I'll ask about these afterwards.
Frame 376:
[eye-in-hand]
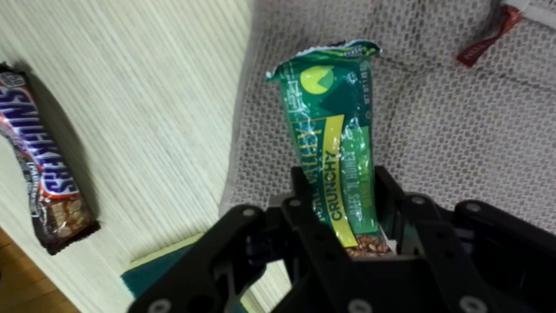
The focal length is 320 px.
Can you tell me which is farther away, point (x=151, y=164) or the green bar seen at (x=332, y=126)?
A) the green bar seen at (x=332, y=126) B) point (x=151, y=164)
B) point (x=151, y=164)
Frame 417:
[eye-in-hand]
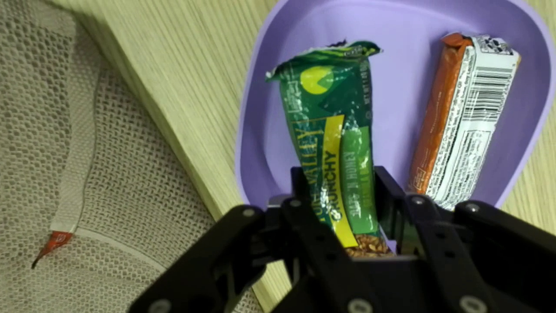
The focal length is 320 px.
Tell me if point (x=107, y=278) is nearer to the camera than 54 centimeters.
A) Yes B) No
A) Yes
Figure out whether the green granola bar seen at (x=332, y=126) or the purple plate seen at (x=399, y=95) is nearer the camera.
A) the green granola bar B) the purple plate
A) the green granola bar
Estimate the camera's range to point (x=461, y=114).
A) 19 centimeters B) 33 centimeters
A) 19 centimeters
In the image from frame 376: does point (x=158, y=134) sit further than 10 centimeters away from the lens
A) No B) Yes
B) Yes
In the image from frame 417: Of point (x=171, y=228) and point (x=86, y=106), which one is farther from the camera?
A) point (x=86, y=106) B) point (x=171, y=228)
B) point (x=171, y=228)
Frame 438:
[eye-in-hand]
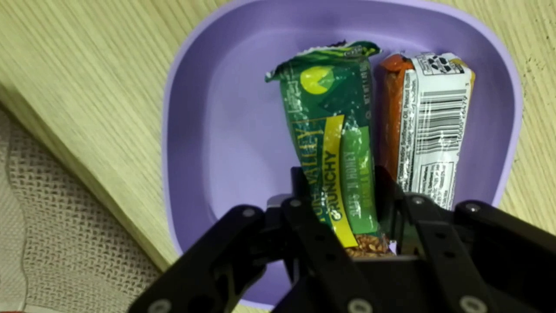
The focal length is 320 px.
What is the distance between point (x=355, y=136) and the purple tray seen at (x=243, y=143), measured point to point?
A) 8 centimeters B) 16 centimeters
A) 8 centimeters
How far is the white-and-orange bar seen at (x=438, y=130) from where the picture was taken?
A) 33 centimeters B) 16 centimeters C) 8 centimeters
B) 16 centimeters
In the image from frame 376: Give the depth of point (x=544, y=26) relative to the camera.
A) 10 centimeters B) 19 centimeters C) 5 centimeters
B) 19 centimeters
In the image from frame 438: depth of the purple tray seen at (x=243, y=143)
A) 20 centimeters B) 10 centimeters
A) 20 centimeters
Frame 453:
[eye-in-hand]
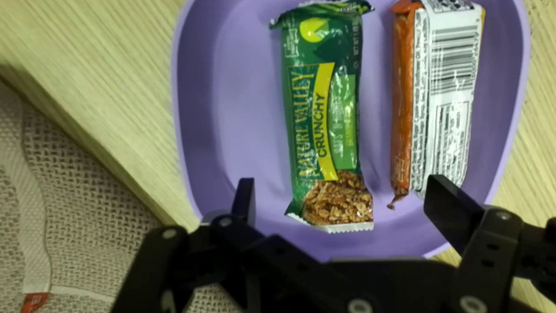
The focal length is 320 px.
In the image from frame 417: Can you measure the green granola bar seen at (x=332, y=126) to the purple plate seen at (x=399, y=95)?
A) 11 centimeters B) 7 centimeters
A) 11 centimeters
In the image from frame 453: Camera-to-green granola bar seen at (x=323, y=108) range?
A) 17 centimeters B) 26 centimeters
A) 17 centimeters
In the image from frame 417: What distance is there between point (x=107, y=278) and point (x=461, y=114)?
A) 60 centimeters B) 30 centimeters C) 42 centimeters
B) 30 centimeters
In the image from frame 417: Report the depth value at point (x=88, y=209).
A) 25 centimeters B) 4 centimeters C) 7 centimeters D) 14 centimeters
A) 25 centimeters
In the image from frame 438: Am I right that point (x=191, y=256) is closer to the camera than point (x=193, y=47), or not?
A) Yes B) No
A) Yes
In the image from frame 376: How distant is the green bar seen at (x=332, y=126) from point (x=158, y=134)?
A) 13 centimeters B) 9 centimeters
A) 13 centimeters
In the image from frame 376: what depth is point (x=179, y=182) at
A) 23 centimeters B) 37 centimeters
A) 23 centimeters
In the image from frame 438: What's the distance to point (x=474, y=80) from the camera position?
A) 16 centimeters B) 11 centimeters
A) 16 centimeters
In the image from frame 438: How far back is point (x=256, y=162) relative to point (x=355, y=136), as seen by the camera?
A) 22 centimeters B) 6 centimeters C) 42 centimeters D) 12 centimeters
B) 6 centimeters
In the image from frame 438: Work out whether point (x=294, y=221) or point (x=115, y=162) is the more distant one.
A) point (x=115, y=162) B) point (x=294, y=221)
A) point (x=115, y=162)
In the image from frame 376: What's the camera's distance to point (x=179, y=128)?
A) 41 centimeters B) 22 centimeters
B) 22 centimeters
